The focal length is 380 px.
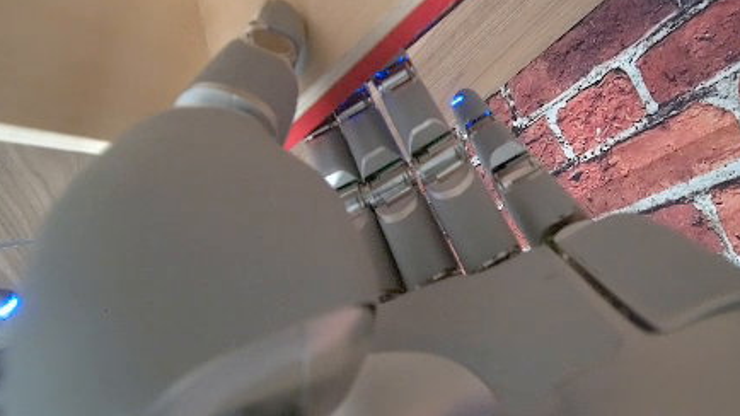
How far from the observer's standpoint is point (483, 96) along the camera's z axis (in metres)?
0.476

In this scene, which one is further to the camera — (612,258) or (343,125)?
(343,125)

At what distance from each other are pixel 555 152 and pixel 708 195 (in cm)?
15.1

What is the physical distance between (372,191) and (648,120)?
0.349 metres

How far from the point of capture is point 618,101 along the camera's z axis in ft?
1.164

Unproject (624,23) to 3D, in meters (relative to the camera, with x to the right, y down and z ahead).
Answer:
(0.251, -0.168, 0.338)

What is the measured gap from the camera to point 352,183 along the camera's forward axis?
0.416 feet

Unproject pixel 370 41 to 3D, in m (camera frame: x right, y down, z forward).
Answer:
(0.001, -0.047, 0.115)

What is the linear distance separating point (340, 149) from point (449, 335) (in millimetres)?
81

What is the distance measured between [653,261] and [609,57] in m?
0.381

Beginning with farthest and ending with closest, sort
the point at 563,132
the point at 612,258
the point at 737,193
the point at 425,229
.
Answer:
1. the point at 563,132
2. the point at 737,193
3. the point at 425,229
4. the point at 612,258

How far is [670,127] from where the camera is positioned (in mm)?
320

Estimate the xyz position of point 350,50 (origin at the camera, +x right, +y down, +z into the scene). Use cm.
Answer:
(-0.5, -4.5, 11.7)

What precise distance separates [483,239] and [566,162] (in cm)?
35.9

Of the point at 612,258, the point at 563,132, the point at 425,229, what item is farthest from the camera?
the point at 563,132

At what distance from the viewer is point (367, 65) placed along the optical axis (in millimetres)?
120

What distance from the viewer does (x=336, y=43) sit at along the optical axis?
0.393ft

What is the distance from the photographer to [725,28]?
274 mm

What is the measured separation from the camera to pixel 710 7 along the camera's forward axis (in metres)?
0.280

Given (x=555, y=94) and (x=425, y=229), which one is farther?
(x=555, y=94)

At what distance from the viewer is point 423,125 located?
12.3 cm

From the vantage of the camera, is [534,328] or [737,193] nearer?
[534,328]

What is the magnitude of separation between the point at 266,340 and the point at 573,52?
443 millimetres
